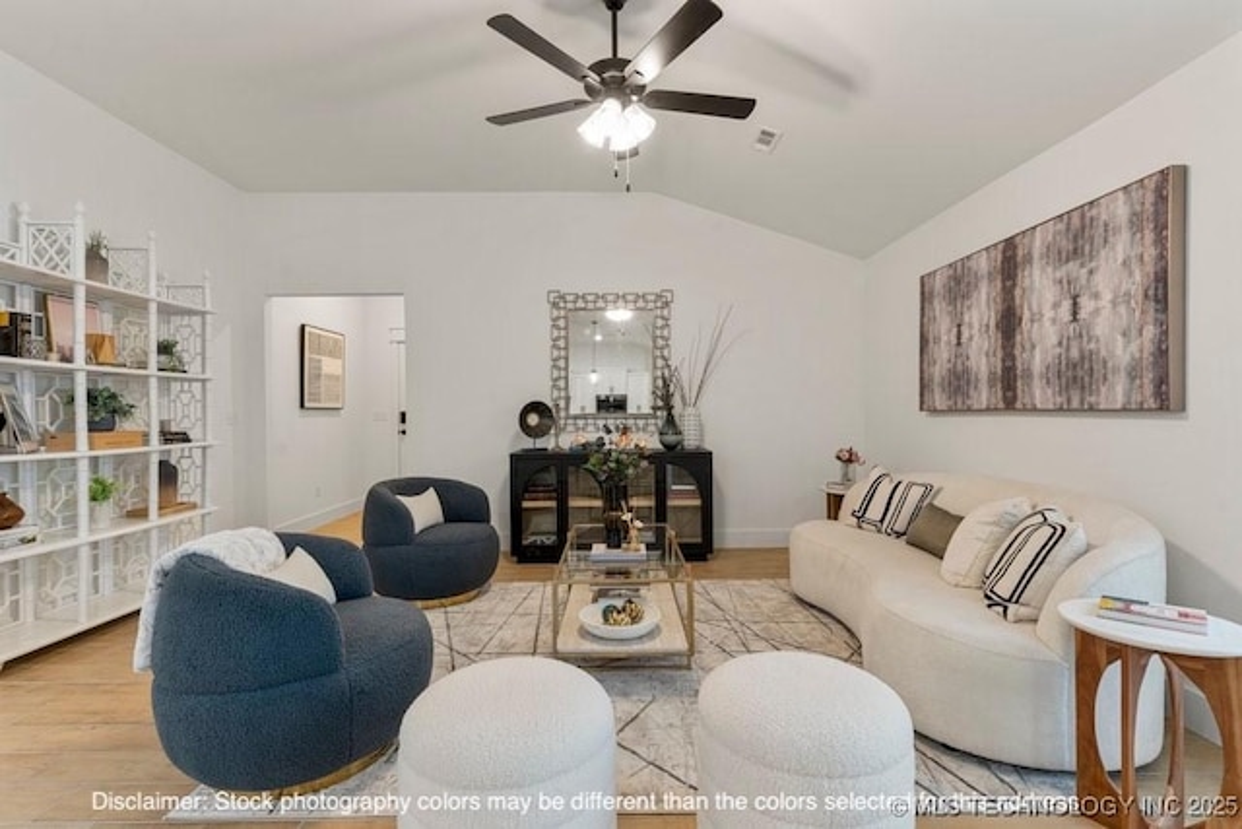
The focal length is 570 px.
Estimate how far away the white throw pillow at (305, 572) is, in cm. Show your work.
Opposite edges: (267, 573), (336, 603)
Physical size ≈ 28.0 cm
Size in pixels = √((336 − 267)² + (603 − 573)²) = 75 px
Depth = focal length × physical size / size in pixels = 570 × 28.0 / 75 = 212.8 cm
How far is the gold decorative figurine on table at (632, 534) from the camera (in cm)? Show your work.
Opposite edges: (633, 511), (634, 552)
Physical size ≈ 21.6 cm
Size in pixels = √((634 − 633)² + (552 − 511)²) = 41 px
Depth = focal length × physical size / size in pixels = 570 × 21.6 / 41 = 300.3 cm
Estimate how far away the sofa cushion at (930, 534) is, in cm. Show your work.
Opposite edges: (942, 508), (923, 551)
Physical size ≈ 25.0 cm
Size in pixels = √((942 − 923)² + (551 − 508)²) = 47 px
Depth = focal length × physical size / size in pixels = 570 × 25.0 / 47 = 303.2 cm
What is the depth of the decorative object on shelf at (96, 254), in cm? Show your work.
Opposite edges: (97, 231), (97, 282)
Physical size ≈ 28.3 cm
Size in pixels = 282 − 231 = 51 px
Depth = focal length × physical size / size in pixels = 570 × 28.3 / 51 = 316.3 cm
